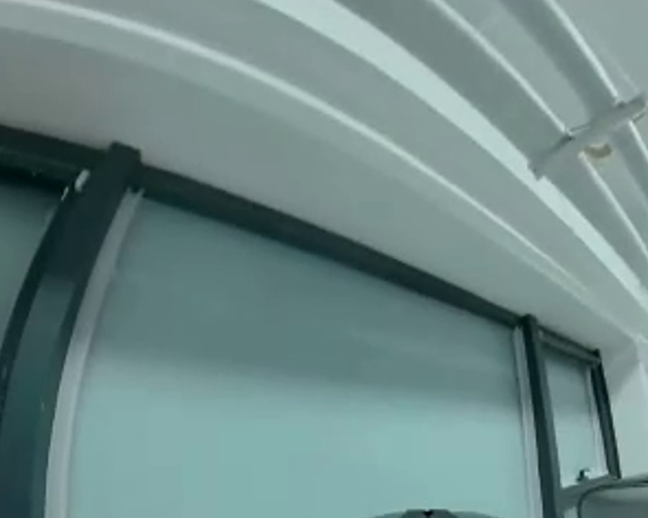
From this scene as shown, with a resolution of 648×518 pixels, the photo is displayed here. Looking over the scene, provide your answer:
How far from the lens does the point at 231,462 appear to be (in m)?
0.652

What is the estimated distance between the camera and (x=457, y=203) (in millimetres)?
946

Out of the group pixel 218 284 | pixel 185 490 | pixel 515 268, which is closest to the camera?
pixel 185 490

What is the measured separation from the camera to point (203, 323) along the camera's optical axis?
0.799 metres

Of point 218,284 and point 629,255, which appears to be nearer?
point 218,284

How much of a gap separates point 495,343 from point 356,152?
984 mm

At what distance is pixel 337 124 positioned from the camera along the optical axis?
0.823m

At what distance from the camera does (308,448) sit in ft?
2.396

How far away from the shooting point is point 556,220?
1088 millimetres

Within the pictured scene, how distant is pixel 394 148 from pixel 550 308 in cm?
96.7

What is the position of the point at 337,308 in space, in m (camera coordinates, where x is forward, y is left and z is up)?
(0.981, -0.036, -0.142)

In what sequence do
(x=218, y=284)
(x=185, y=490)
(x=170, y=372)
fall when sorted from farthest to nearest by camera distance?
(x=218, y=284), (x=170, y=372), (x=185, y=490)

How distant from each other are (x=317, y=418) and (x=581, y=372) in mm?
1719

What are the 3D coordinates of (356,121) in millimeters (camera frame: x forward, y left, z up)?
(901, -74, 365)

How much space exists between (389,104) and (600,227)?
36.85 inches

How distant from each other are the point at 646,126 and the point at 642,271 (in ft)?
4.037

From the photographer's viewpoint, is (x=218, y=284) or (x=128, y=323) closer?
(x=128, y=323)

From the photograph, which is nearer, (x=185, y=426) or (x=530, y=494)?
(x=185, y=426)

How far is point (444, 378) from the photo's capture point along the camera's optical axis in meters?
1.022

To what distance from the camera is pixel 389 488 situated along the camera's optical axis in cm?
74.3

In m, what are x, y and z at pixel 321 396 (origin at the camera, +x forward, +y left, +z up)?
(0.820, 0.018, -0.349)

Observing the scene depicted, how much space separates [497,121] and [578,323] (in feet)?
3.708

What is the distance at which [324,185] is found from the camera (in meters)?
0.871
